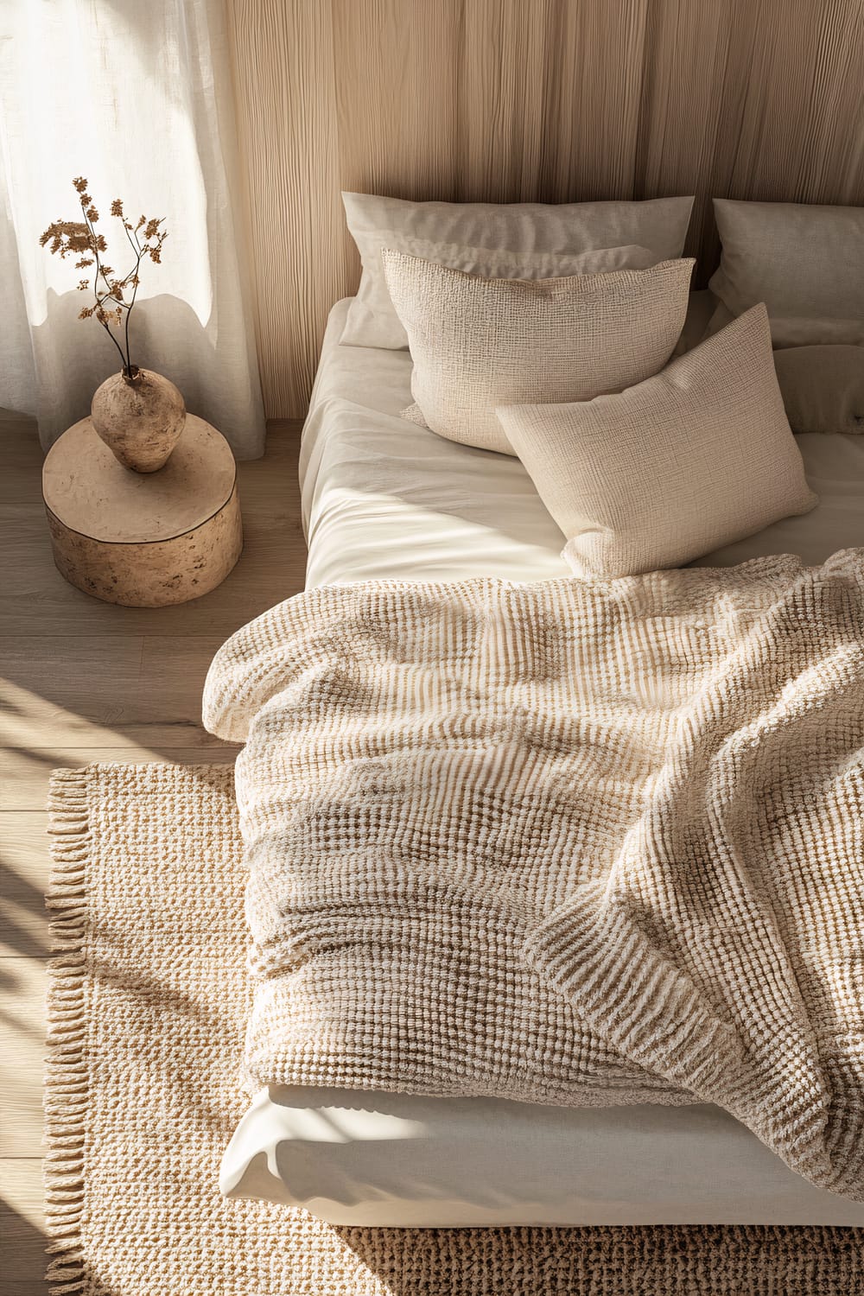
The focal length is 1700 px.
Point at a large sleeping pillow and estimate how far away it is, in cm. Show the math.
Location: (501, 245)
Opposite edges: (362, 263), (688, 219)
Span in the image = sqrt((688 - 362)^2 + (263 - 219)^2) = 329 px
Physical span ≈ 63.5 cm
Depth = focal length * physical span / span in the image = 1700 * 63.5 / 329 = 328.1 cm
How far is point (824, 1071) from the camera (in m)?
2.394
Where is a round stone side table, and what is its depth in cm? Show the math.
Location: (142, 518)
Opposite edges: (47, 508), (241, 526)
Span in the image = sqrt((241 - 47)^2 + (526 - 508)^2) = 195 px
Physical span ≈ 39.2 cm
Depth = focal length * physical span / span in the image = 1700 * 39.2 / 195 = 341.7 cm
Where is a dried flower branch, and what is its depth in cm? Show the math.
Location: (104, 274)
Opposite edges: (83, 178), (135, 375)
Span in the image = sqrt((135 - 83)^2 + (375 - 178)^2) = 204 px
Physical span ≈ 39.0 cm
Depth = focal length * physical span / span in the image = 1700 * 39.0 / 204 = 325.0 cm
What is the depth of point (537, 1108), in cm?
242.0
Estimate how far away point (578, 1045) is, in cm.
239.8
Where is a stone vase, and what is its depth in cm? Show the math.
Location: (139, 417)
Opposite edges: (123, 372), (155, 472)
Span in the image = sqrt((155 - 123)^2 + (472 - 372)^2) = 105 px
Physical span ≈ 20.3 cm
Depth = focal length * physical span / span in the image = 1700 * 20.3 / 105 = 328.7 cm
